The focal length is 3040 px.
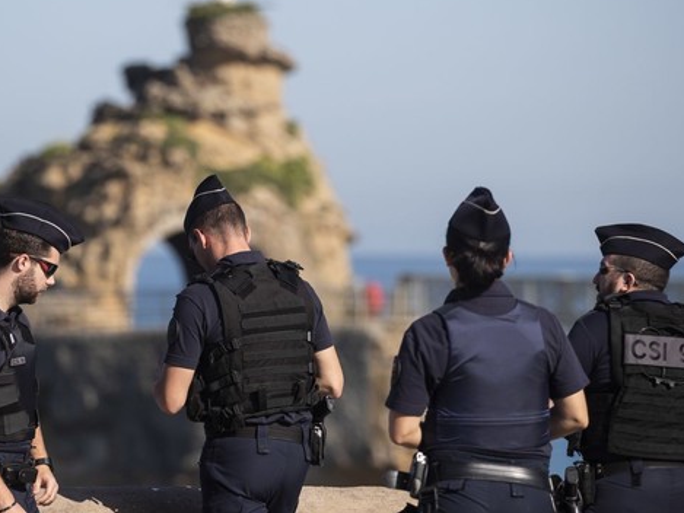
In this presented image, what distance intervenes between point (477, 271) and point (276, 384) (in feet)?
3.50

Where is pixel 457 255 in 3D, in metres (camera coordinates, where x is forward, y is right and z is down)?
(11.20, 0.42, 0.00)

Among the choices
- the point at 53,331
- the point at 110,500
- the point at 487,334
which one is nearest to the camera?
the point at 487,334

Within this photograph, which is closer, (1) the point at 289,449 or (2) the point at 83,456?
(1) the point at 289,449

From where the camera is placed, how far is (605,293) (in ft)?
41.6

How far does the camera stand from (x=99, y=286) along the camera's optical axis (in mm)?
76864

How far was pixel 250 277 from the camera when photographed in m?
11.8

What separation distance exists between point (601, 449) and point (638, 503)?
0.97 feet

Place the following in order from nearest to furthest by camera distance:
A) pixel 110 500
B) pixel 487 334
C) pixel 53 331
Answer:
1. pixel 487 334
2. pixel 110 500
3. pixel 53 331

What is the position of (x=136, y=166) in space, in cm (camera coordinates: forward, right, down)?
(7675, -519, -227)

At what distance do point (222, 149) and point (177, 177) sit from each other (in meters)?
2.62

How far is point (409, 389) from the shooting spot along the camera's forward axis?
11013 mm

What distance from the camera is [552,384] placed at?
448 inches

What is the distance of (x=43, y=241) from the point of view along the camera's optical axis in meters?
11.2

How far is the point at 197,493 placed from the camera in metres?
13.7

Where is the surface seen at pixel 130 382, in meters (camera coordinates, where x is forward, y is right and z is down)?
(70.51, -4.91, 2.93)

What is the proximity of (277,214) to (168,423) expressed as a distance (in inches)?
308

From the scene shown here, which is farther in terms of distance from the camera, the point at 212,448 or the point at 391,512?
the point at 391,512

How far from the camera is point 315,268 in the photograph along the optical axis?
78749mm

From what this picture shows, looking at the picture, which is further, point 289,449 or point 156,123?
point 156,123

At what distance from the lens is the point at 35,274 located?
36.4ft

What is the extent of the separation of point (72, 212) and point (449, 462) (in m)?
67.2

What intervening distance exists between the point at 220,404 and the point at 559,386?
1.32 m
